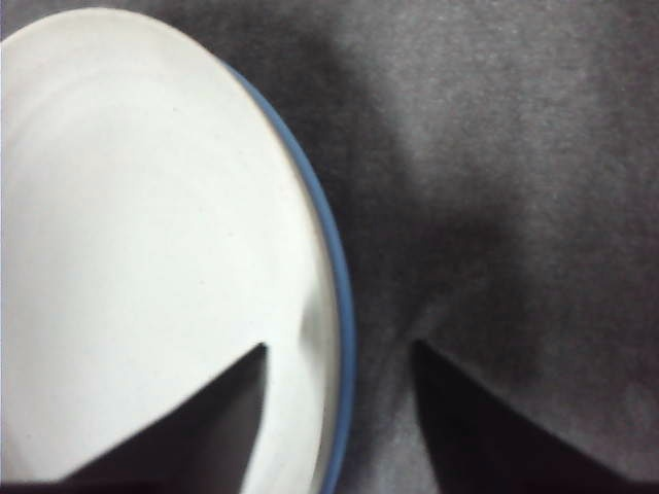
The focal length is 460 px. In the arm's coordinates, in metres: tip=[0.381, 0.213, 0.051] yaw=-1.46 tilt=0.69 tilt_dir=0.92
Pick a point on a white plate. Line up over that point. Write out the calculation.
White plate: pixel (135, 227)
Where the gripper would land: (343, 356)
Offset right in the picture: about -0.082 m
Offset up in the picture: about 0.039 m
Picture right, in the arm's axes = (cos(yaw), sin(yaw)) = (cos(-1.46), sin(-1.46)) = (0.111, -0.994)
Picture up, in the arm's axes = (-sin(yaw), cos(yaw)) = (0.994, 0.111)
Move = offset right * picture right + offset up * picture up = -0.082 * (0.111, -0.994) + 0.039 * (0.994, 0.111) = (0.030, 0.086) m
Goal = tip + move = (0.381, 0.213) + (0.030, 0.086) = (0.411, 0.299) m
Distance to move = sqrt(0.030^2 + 0.086^2) = 0.091 m
Lined up to begin with (within 0.02 m)? 0.091 >= 0.02, so no
